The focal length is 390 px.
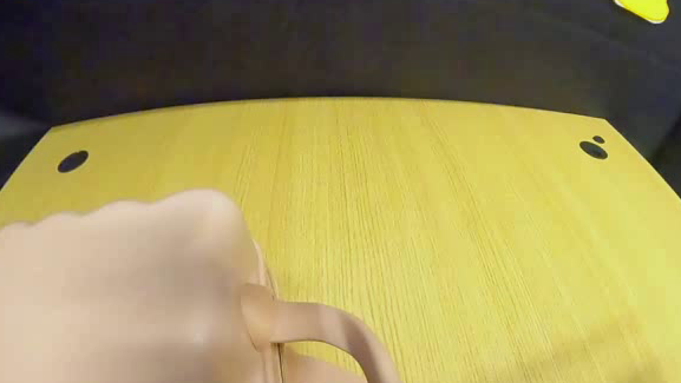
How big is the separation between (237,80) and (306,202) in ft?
0.890

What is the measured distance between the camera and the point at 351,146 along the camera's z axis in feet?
1.518

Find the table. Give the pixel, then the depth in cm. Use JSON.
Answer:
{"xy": [471, 264], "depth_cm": 32.3}

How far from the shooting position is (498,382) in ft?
0.755

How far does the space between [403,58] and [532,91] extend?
221 millimetres

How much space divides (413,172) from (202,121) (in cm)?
29.7

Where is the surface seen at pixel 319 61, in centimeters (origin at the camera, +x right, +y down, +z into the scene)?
(-3.7, -21.0, 51.7)

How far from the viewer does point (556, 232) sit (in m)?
0.358

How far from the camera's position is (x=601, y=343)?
0.250 metres

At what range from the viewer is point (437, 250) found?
0.335 meters

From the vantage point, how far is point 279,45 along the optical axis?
19.42 inches

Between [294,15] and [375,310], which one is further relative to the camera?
[294,15]

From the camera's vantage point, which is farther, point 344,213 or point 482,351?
point 344,213

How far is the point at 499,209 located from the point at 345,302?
207mm

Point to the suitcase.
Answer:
(100, 369)

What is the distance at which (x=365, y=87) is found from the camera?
0.548 m

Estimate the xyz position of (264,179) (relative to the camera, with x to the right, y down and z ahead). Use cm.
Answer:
(-8.1, -1.6, 40.7)

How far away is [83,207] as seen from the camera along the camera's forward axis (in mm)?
370

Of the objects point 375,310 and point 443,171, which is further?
point 443,171
